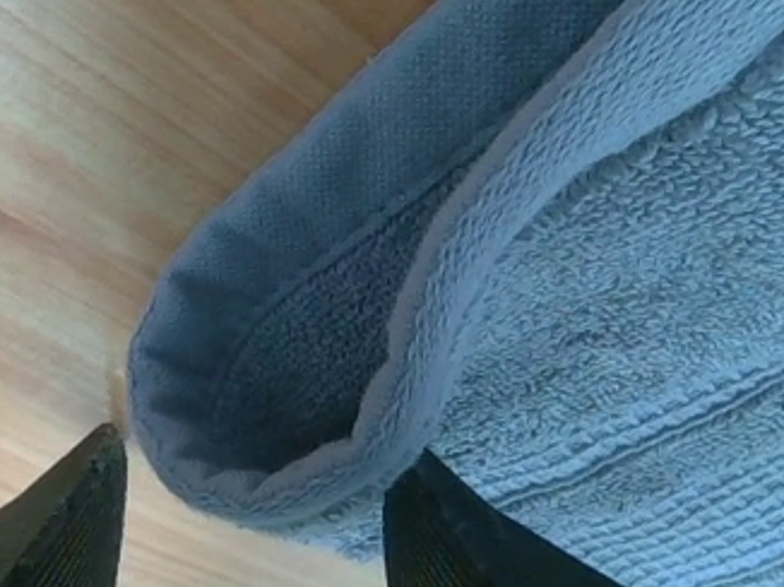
the towel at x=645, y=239 left-right relation to gripper	Right.
the towel observed depth	0.116 meters.
